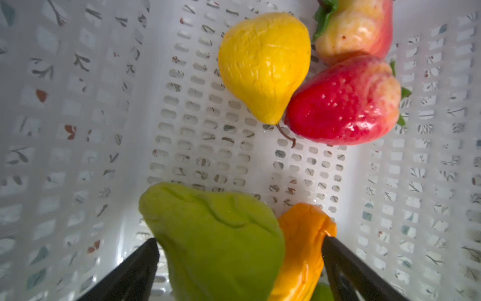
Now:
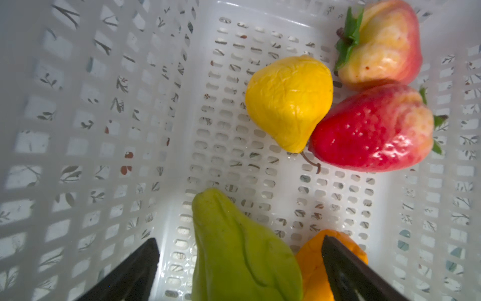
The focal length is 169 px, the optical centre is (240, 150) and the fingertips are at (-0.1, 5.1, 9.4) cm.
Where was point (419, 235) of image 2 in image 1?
[381, 205]
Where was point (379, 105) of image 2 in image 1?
[353, 74]
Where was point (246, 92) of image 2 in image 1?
[220, 53]
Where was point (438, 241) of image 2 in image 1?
[397, 209]
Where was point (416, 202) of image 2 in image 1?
[380, 175]
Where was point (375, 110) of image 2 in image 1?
[349, 80]
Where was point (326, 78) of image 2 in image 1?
[304, 37]
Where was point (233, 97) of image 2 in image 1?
[205, 63]
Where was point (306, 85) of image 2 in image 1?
[284, 41]
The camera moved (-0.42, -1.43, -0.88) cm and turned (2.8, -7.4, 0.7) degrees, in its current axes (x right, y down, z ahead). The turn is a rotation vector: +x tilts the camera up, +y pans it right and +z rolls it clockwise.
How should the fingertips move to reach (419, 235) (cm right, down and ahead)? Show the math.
Match in image 1: (381, 205)
Lens distortion: small, but non-square pixels can throw off triangulation
Depth by eye ≈ 13.7 cm
Right of the camera ≈ 14.6 cm
Down from the camera ≈ 6.4 cm
From the fingertips = (right, down, depth) - fingertips = (14.6, 6.4, 13.7) - (-0.1, 5.1, 9.4) = (14.7, 1.3, 4.3) cm
If I closed now, would that point be between the fingertips? no
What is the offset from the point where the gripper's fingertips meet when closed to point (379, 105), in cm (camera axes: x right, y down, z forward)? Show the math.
Match in image 1: (353, 74)
Lens distortion: small
Corrected for the turn = (353, 74) rotated by (-2.8, 7.4, -0.7) degrees = (384, 75)
Shift in y = 75 - 105 = -30 px
Pixels from centre = 75 - 150 = -75 px
Depth = (focal length · move down - pixels from centre · move ahead) / shift = (169 · (-1.43) - (-75) · (-0.88)) / (-30) = (-241.67 - 66) / (-30) = -307.67 / (-30) = 10.3 cm
Right of the camera = (x - centre x) · depth / focal length = (379 - 240) · 10.3 / 169 = 8.5 cm
Down from the camera = (y - centre y) · depth / focal length = (105 - 150) · 10.3 / 169 = -2.7 cm
From the fingertips = (right, down, depth) - fingertips = (8.5, -2.7, 10.3) - (-0.1, 5.1, 9.4) = (8.6, -7.8, 0.9) cm
If I closed now, would that point be between the fingertips? no
